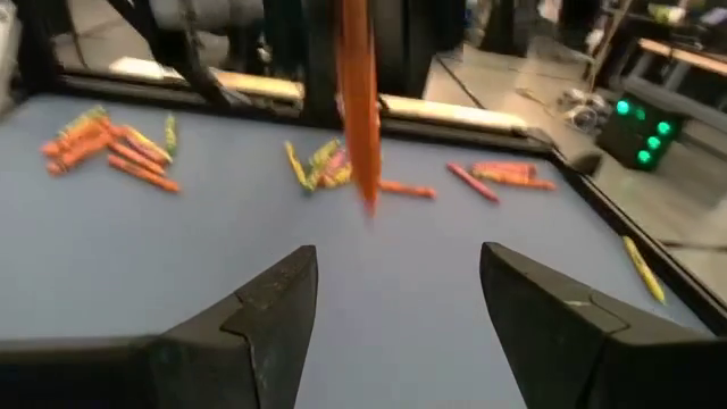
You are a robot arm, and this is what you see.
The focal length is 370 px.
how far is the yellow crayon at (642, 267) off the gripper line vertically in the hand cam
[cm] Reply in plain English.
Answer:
Go 14.0 centimeters down.
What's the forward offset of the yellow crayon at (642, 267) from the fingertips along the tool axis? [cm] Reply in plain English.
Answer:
23.6 centimeters ahead.
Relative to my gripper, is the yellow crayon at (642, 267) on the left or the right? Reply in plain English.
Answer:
Right, as far as I can tell.
